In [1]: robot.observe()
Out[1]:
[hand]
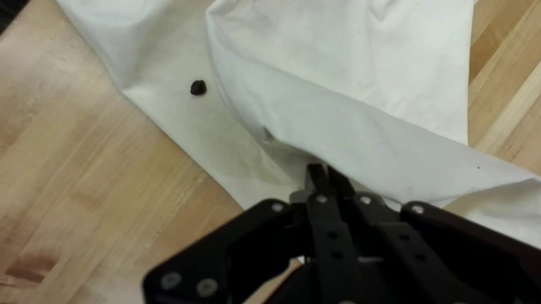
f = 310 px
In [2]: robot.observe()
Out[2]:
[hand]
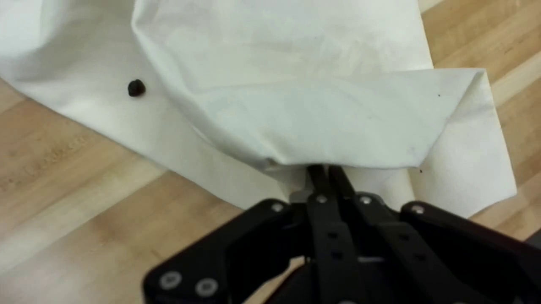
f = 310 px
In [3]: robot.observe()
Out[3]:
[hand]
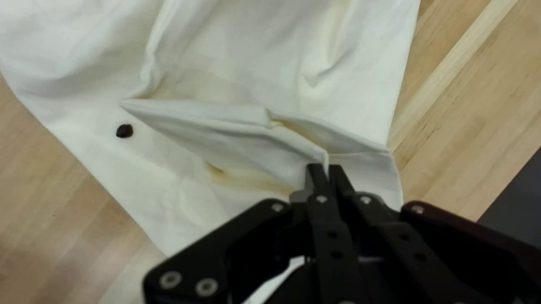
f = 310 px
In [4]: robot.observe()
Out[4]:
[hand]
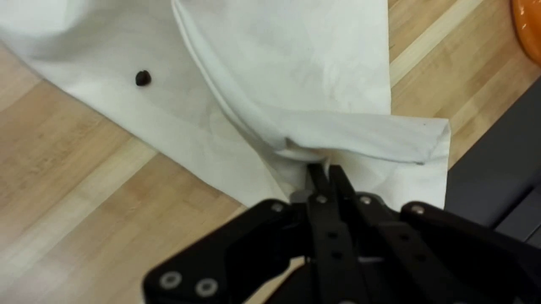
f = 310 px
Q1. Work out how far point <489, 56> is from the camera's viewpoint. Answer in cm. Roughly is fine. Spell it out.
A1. Forty-three centimetres.

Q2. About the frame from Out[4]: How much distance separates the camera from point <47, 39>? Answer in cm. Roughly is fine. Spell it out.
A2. Twenty-four centimetres.

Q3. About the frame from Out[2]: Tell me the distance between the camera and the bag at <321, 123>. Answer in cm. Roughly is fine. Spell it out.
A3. Seventeen centimetres.

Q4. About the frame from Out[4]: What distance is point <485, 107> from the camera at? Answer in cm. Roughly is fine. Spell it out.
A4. Forty-five centimetres.

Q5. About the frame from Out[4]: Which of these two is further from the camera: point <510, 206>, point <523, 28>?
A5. Point <510, 206>.

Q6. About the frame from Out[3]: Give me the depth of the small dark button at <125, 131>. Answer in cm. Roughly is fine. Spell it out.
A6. Twenty-seven centimetres.

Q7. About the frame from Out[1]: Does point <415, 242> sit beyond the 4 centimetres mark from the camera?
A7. Yes.

